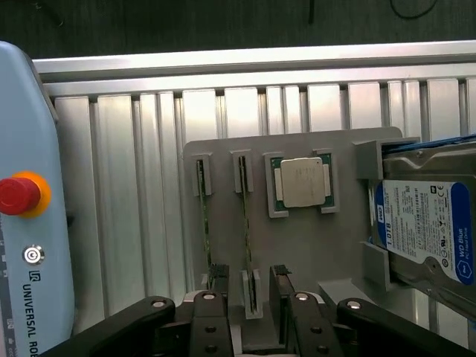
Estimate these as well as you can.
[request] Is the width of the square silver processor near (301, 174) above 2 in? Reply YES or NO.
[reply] NO
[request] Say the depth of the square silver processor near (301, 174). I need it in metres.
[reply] 0.260 m
